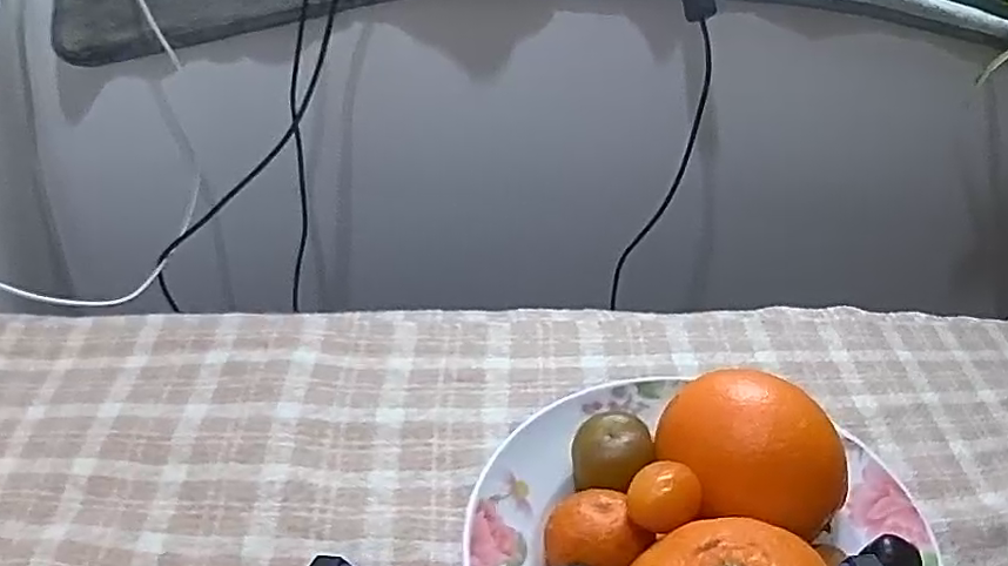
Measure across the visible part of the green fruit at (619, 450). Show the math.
Actual size ≈ 3.1 cm
Endpoints: (571, 450), (653, 450)
Apparent size = 653 - 571 = 82 px
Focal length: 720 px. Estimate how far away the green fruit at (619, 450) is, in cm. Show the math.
Depth = focal length * actual size / apparent size = 720 * 3.1 / 82 = 27.2 cm
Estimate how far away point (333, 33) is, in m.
0.423
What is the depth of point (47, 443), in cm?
27.1
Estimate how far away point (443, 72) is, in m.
0.454
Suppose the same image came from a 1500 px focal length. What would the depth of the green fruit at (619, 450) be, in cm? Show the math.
Depth = focal length * actual size / apparent size = 1500 * 3.1 / 82 = 56.7 cm
